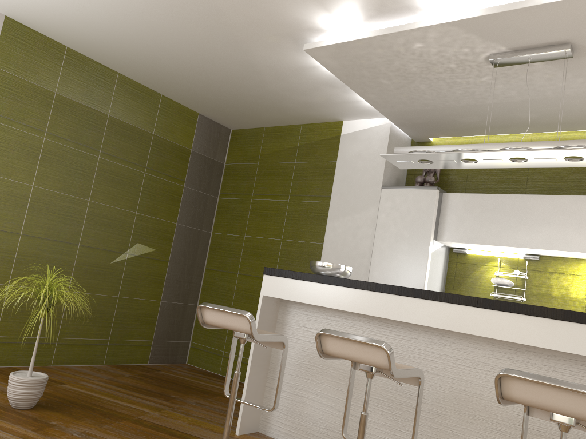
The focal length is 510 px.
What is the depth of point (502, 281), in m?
4.215
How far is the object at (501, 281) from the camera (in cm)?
423.9
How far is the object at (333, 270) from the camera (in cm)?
361.5
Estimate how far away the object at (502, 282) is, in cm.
423.8
